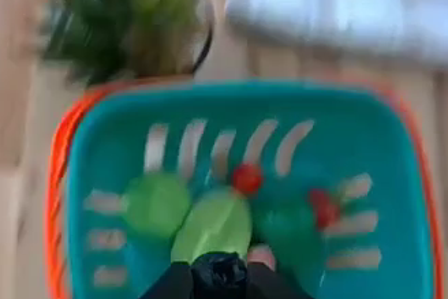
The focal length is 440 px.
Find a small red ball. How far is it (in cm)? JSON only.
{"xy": [325, 206], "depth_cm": 33.0}
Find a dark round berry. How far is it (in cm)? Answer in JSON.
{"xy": [219, 271], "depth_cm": 10.3}
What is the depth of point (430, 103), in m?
0.402
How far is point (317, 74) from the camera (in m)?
0.389
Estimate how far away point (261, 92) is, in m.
0.265
